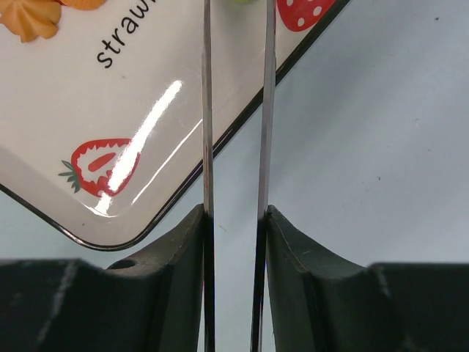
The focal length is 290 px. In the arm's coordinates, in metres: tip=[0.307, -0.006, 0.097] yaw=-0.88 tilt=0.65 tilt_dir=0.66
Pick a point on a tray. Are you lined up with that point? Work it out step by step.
Tray: pixel (73, 111)
Spot straight below the gripper: (234, 174)
Gap right in the picture ≈ -0.121 m
Gap up in the picture ≈ 0.050 m
Picture right, in the arm's axes = (cos(yaw), sin(yaw)) = (cos(-0.88), sin(-0.88)) = (0.637, -0.771)
Picture up, in the arm's axes = (-sin(yaw), cos(yaw)) = (0.771, 0.637)
Move = gap right · picture right + gap up · picture up = -0.121 · (0.637, -0.771) + 0.050 · (0.771, 0.637) = (-0.039, 0.125) m
Goal = tip + move = (0.307, -0.006) + (-0.039, 0.125) = (0.268, 0.119) m
Length of the move = √((-0.039)² + 0.125²) = 0.131 m
Lined up (within 0.02 m)? 0.131 ≥ 0.02, so no
